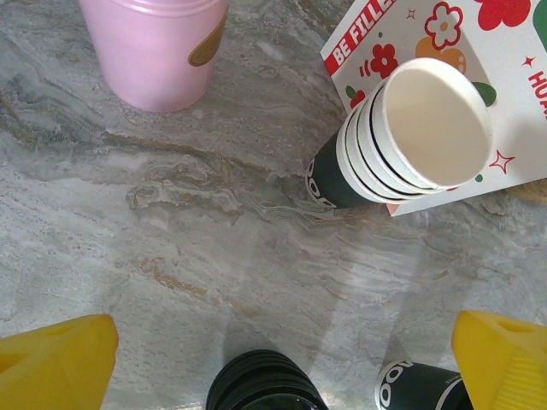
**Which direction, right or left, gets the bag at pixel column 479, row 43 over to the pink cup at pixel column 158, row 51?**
left

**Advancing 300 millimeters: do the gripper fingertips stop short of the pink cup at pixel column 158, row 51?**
No

